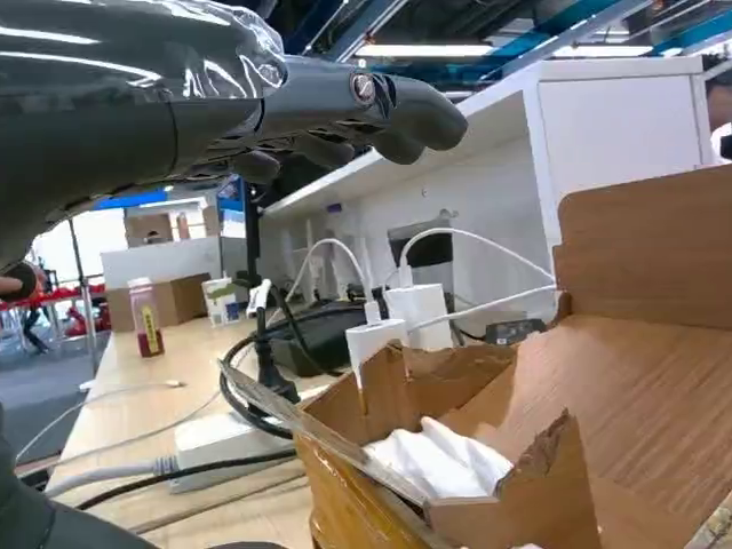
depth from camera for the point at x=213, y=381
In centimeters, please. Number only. 57.5
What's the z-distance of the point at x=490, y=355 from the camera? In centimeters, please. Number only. 24.6
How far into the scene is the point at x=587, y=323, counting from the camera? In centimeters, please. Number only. 25.5
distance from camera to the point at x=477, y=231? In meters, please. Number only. 0.634
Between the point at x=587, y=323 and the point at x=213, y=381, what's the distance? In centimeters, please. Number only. 44.4
